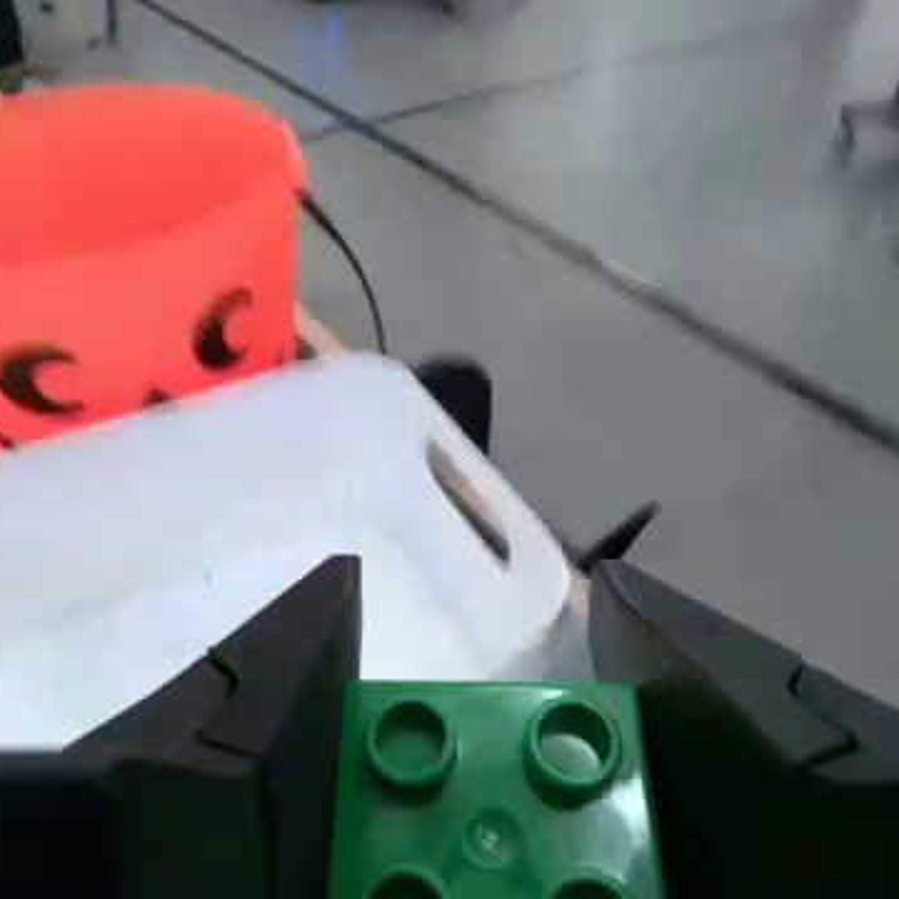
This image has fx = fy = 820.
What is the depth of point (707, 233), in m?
2.39
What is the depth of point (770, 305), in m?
2.09
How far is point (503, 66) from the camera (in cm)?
362.2
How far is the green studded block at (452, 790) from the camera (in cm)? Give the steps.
True size ≈ 3.1 cm
Edge pixels: (340, 790), (645, 790)
Size in the image = 645 - 340 = 305 px
Distance from the camera = focal length · true size / size in the image = 820 · 3.1 / 305 = 8.3 cm
